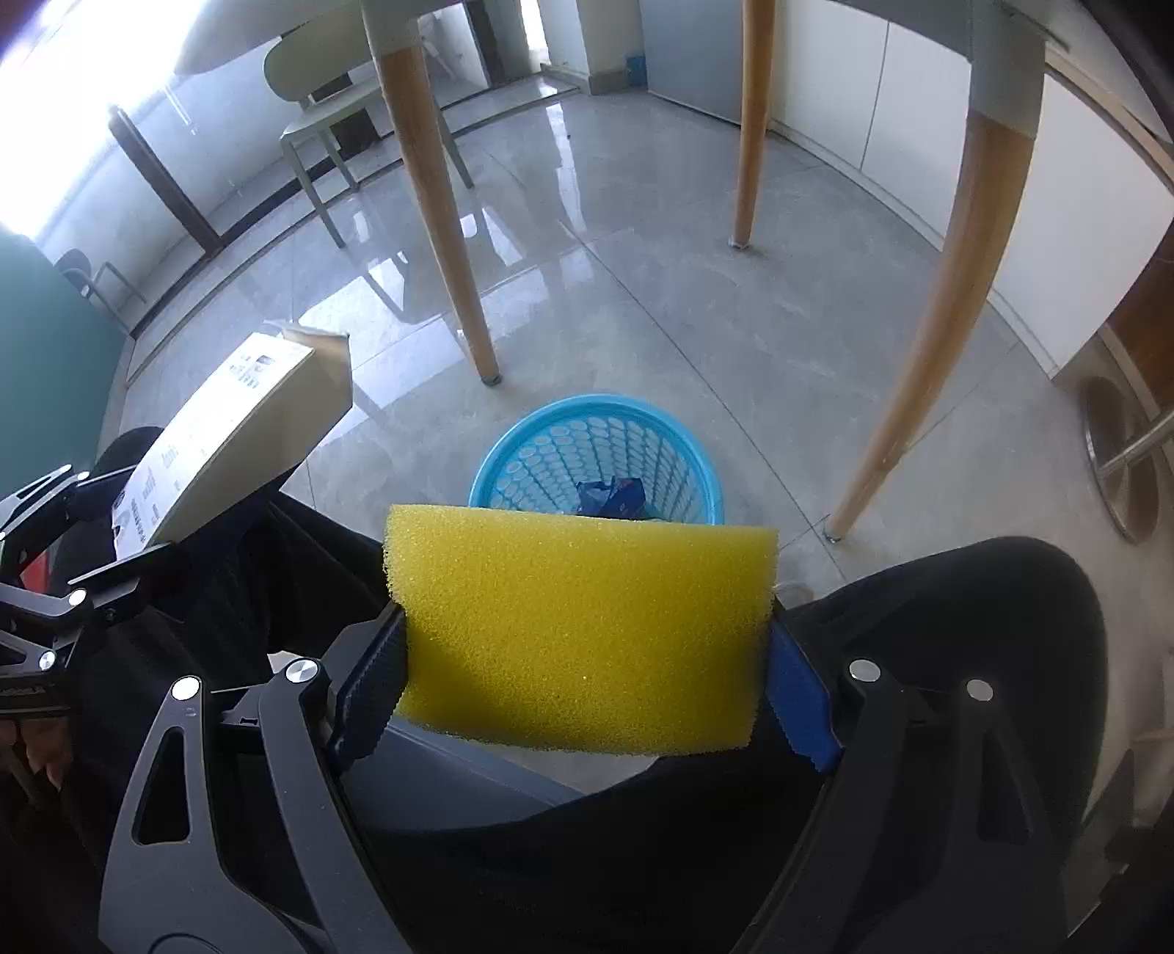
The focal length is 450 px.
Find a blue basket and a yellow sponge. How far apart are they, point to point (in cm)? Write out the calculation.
Blue basket: at (588, 435), depth ≈ 55.8 cm
Yellow sponge: at (580, 634), depth ≈ 9.0 cm
Offset across the image ≈ 7.1 cm
Depth offset = 55.8 - 9.0 = 46.8 cm
Total distance = sqrt(offset across the image^2 + depth offset^2) = sqrt(7.1^2 + 46.8^2) = 47.3 cm
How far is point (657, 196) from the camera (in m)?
1.03
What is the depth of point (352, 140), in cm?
141.5
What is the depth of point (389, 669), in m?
0.08
